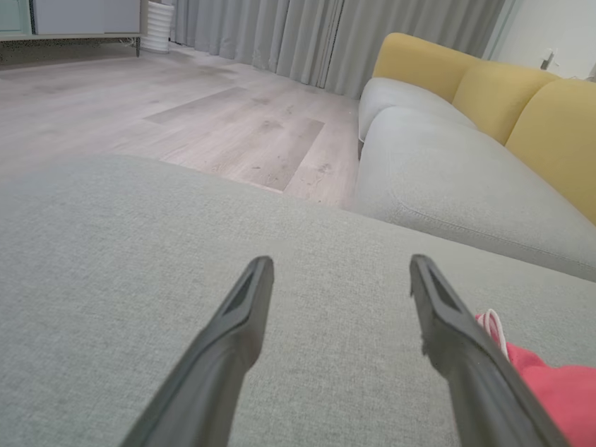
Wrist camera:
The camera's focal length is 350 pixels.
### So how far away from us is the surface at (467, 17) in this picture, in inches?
119.6 in

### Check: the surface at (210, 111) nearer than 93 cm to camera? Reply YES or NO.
NO

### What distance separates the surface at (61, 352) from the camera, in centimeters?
20.9 cm

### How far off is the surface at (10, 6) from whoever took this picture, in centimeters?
167.4 cm

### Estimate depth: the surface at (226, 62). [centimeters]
346.8 cm

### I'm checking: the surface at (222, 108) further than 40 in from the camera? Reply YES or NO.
YES

